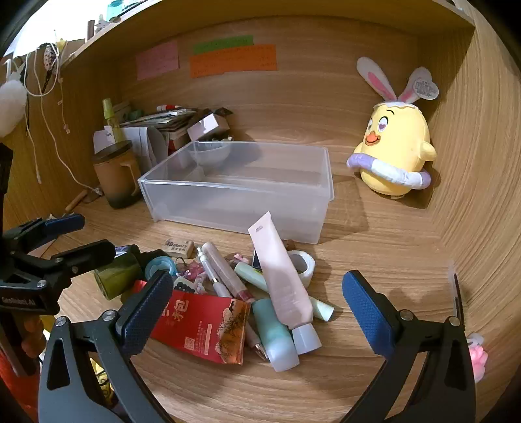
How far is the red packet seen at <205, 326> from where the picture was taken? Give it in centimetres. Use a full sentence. Along the camera's viewing axis, the red packet seen at <205, 326> is 13.8 centimetres out.
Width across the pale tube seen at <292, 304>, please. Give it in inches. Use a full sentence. Width-wise, the pale tube seen at <292, 304> comes in at 1.2 inches.
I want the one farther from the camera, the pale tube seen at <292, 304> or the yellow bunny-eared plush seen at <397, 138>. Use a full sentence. Of the pale tube seen at <292, 304> and the yellow bunny-eared plush seen at <397, 138>, the more distant from the viewpoint is the yellow bunny-eared plush.
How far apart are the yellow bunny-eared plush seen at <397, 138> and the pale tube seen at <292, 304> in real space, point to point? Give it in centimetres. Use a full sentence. Measured in 3D, the distance from the yellow bunny-eared plush seen at <397, 138> to the pale tube seen at <292, 304> is 28.6 centimetres.
